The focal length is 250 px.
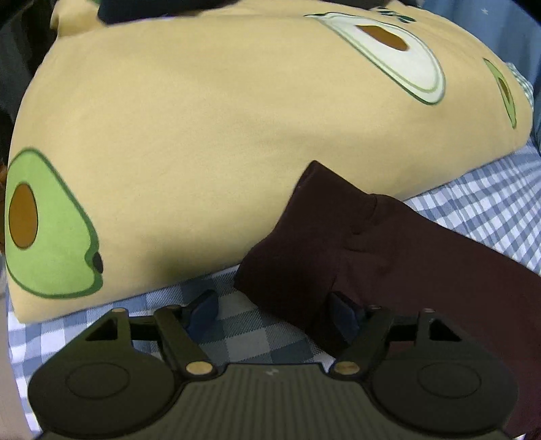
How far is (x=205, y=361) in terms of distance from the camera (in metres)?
0.063

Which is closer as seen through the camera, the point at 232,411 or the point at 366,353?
the point at 232,411

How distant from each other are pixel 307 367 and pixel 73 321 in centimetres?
19.9

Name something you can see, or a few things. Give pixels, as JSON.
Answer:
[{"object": "beige avocado-print pillow", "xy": [203, 134]}, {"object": "outstretched sleeve", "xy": [304, 243]}, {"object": "sheet", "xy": [236, 331]}]

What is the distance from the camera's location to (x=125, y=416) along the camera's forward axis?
0.036m

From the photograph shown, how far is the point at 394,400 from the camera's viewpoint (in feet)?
0.144

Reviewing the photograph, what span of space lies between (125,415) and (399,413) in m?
0.060

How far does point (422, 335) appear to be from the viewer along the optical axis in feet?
0.232

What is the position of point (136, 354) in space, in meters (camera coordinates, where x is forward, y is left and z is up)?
(0.060, 0.041, -0.035)

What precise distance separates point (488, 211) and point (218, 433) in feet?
1.014

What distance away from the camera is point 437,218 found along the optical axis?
18.2cm

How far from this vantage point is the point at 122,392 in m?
0.044

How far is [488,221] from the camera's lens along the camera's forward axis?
19.7cm

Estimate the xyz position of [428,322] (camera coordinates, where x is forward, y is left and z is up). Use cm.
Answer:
(7.9, -6.0, -3.4)

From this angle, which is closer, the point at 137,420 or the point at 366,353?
the point at 137,420

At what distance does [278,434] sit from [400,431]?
2.5 cm

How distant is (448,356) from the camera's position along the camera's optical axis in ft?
0.180
